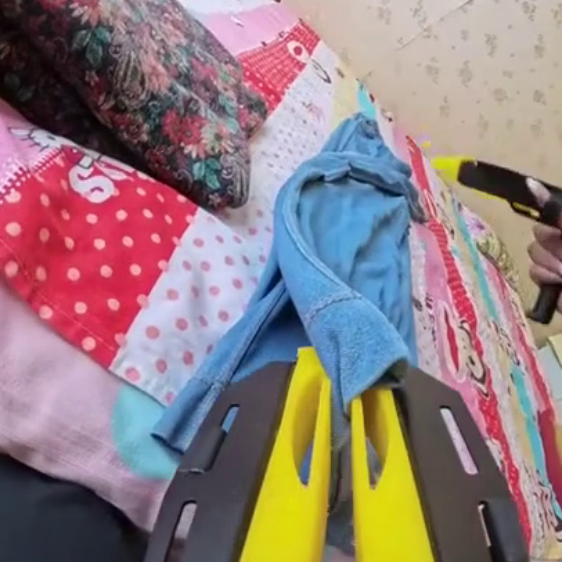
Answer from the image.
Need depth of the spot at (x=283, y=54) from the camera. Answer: 82.9 cm
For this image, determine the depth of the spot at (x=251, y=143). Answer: 43.5 cm
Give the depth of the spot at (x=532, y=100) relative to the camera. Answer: 130.2 cm
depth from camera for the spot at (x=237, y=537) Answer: 6.3 cm
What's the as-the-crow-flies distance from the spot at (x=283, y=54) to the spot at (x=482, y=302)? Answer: 83.6 cm
